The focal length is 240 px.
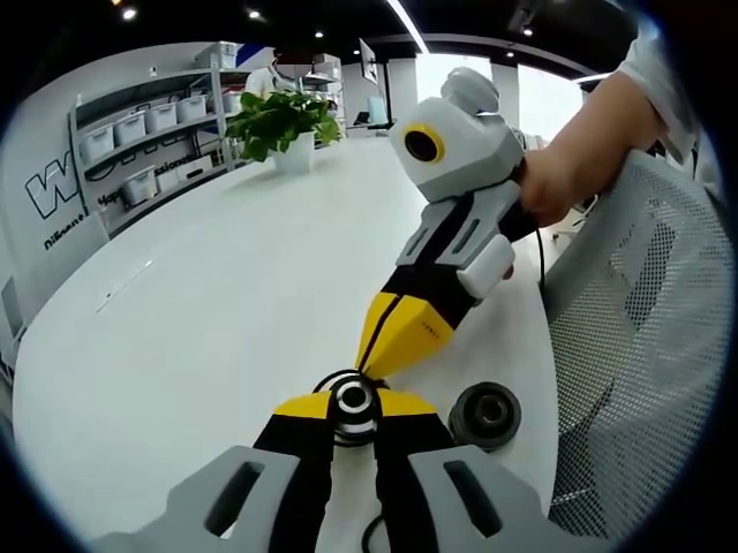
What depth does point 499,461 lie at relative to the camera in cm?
9.5

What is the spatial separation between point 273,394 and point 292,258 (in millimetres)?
171

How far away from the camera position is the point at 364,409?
11.6 cm

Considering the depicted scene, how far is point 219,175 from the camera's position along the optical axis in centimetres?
218.5

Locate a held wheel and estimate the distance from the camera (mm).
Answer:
(354, 400), 123 mm

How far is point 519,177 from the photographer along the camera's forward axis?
127mm

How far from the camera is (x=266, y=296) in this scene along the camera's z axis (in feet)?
0.743

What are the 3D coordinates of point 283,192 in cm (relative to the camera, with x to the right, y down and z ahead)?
(-18.8, -20.3, 51.9)

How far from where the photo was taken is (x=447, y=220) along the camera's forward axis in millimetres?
151

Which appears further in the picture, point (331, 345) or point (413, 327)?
point (331, 345)

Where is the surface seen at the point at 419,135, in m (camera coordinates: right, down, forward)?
(0.033, -0.087, 0.125)

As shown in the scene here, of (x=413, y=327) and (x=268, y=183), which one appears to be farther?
(x=268, y=183)

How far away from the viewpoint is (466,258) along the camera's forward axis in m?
0.107

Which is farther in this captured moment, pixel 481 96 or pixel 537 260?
pixel 537 260

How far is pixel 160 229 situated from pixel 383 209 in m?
0.580

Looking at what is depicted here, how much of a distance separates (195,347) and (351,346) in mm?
142

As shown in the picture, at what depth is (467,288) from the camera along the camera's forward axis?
111 millimetres

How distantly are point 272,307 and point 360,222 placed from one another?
0.185m
